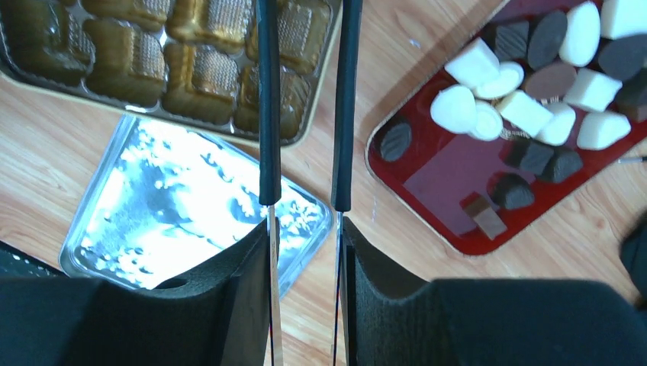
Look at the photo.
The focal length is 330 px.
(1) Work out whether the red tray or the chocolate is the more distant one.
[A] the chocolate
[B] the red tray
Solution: [B]
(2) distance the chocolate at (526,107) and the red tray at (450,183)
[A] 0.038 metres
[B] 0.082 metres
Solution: [B]
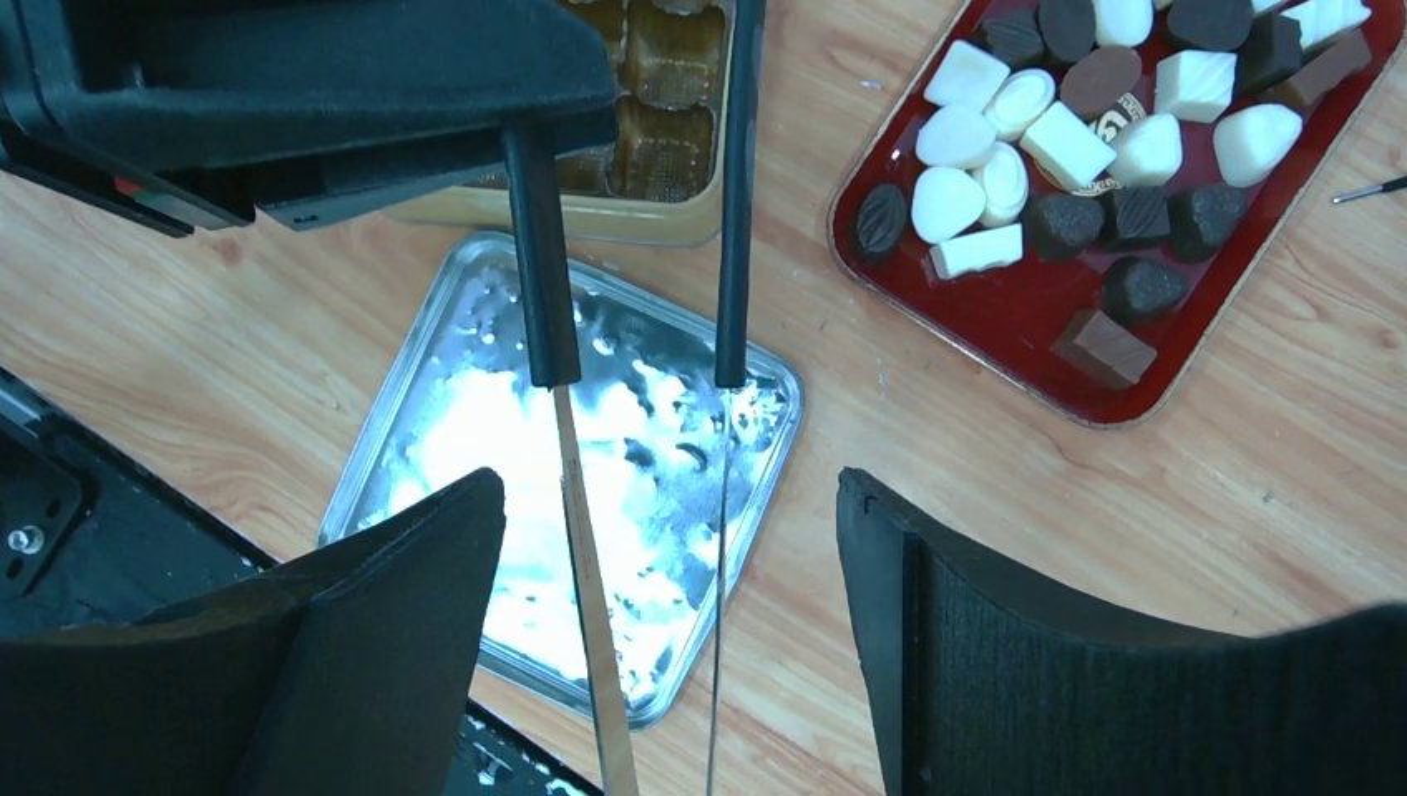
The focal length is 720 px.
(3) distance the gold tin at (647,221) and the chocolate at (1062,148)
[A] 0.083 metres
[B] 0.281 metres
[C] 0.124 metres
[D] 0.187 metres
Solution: [D]
